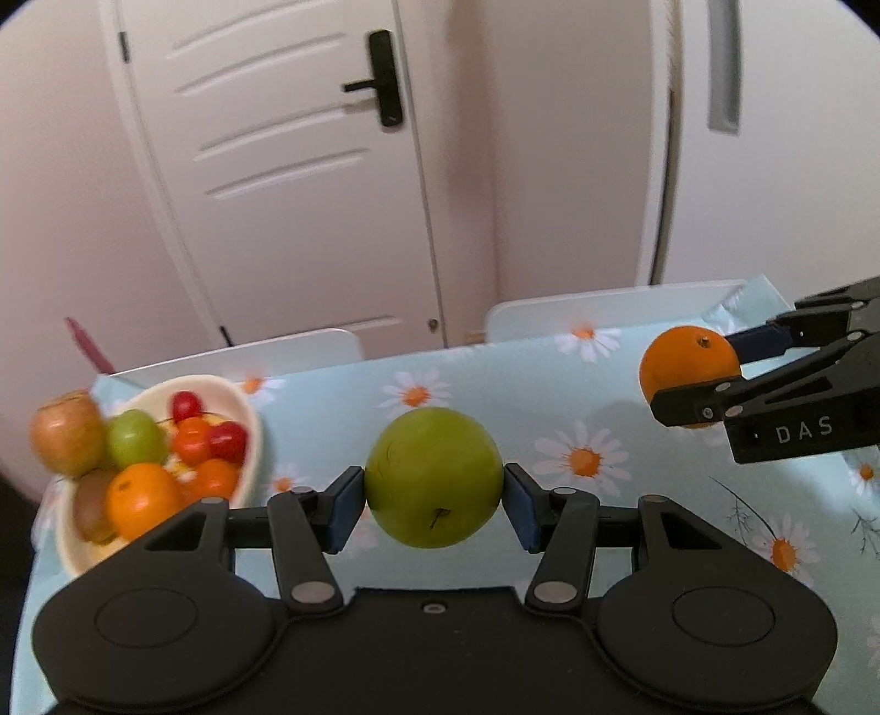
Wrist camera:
Operator: Scanning the photo from its right edge to its left, does the centre come after or before the white bowl at (221, 395)?
Robot: before
Operator: Dragging the orange at (144, 495) to the left in the image: away from the centre or toward the centre?
Robot: away from the centre
Operator: In a camera frame with z pointing forward, is the z-offset from the green apple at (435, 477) to the orange at (144, 495) negative or positive?
Robot: positive
Operator: What sign is the white bowl at (221, 395)'s horizontal offset from centre if leftward counts as positive, negative or positive?
Robot: positive
Operator: If the two were slid sideways, each keeping its distance from the camera, until they overlapped in the picture, which of the green apple or the orange at (144, 495) would be on top?
Robot: the green apple
Operator: Which direction should a lid resting on the green apple be shifted in the image to cover the orange at (144, 495) instead, right or left?
Robot: left
